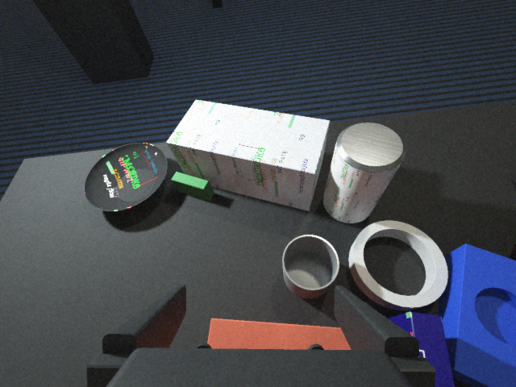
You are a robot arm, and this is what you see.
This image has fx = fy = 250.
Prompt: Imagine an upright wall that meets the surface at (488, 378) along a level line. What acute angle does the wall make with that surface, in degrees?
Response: 90

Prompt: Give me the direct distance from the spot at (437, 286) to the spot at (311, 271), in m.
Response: 0.131

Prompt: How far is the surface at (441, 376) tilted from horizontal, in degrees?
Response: 0

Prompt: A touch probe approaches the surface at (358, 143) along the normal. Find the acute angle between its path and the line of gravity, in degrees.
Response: 0

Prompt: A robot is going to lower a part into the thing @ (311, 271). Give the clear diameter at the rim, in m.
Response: 0.055

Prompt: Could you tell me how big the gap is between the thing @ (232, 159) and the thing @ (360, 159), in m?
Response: 0.014

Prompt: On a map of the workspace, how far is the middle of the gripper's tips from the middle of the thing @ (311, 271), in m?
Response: 0.070

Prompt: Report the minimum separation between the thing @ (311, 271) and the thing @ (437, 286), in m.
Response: 0.024

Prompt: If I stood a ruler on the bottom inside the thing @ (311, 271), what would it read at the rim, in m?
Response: 0.049

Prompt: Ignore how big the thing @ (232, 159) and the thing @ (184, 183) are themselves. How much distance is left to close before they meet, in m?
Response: 0.007

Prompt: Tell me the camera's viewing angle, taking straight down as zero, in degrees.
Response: 32

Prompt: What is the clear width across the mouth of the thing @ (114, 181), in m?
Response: 0.125

